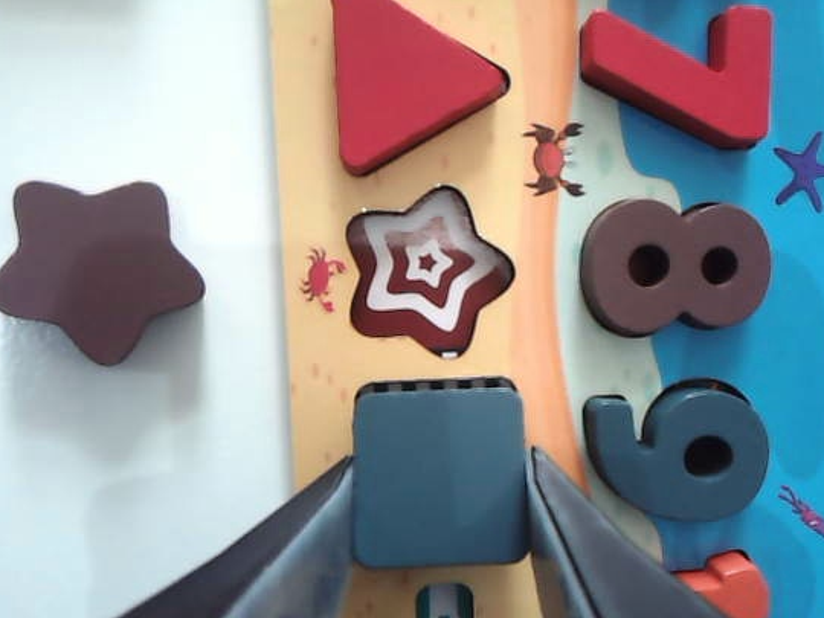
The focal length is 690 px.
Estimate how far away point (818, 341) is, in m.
0.15
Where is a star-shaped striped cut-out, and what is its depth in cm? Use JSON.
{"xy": [428, 272], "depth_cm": 14.5}
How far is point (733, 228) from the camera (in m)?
0.14
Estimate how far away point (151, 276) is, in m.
0.13
